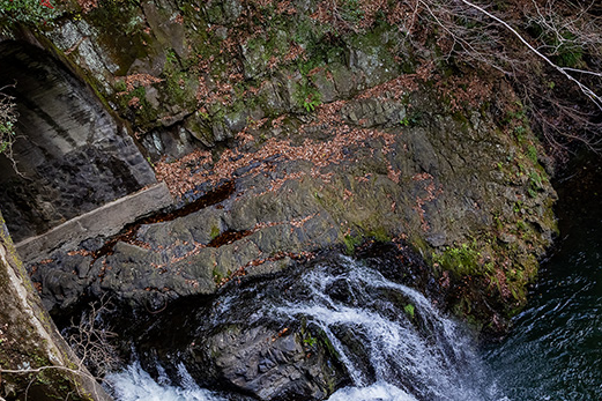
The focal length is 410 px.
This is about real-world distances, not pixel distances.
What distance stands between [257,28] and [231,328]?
19.9 ft

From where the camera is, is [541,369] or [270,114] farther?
[270,114]

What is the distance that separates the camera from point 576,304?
6.82m

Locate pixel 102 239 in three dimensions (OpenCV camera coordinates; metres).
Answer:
(-3.64, 0.72, 7.64)

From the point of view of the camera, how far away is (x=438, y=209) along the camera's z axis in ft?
25.4

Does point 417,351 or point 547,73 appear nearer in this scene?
point 417,351

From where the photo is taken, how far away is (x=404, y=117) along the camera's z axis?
840 cm

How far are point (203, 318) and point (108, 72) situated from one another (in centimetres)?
501

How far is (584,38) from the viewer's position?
8.02m

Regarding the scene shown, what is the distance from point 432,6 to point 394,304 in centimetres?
608

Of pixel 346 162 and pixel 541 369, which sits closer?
pixel 541 369

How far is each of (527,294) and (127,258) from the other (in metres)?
7.01

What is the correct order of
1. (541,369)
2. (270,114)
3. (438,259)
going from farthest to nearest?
1. (270,114)
2. (438,259)
3. (541,369)

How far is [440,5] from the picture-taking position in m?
7.50

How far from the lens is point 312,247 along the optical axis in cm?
689

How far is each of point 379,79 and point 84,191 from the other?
617 cm

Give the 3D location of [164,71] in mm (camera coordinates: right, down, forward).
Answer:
(-2697, -2564, 8289)

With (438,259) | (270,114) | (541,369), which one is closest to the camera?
(541,369)

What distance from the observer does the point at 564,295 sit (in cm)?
706

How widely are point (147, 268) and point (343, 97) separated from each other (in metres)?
5.05

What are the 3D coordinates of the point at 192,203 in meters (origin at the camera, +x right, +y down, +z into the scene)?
(-2.08, 0.07, 7.98)

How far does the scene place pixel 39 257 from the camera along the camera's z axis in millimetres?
7369

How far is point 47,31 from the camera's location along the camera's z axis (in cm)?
716
